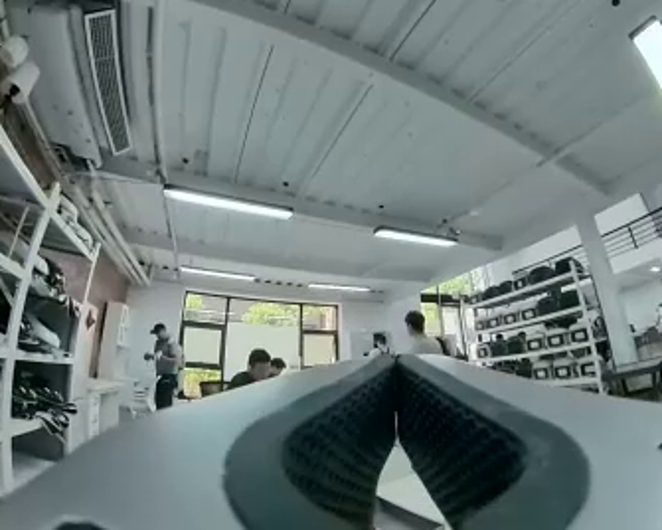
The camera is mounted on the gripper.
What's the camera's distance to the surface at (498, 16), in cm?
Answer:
around 116.5 cm
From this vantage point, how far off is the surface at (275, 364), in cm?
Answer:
around 391.3 cm
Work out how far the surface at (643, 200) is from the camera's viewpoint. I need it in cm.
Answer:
around 470.1 cm
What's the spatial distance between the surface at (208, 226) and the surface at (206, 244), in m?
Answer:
around 0.599 m
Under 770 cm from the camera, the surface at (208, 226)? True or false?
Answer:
true
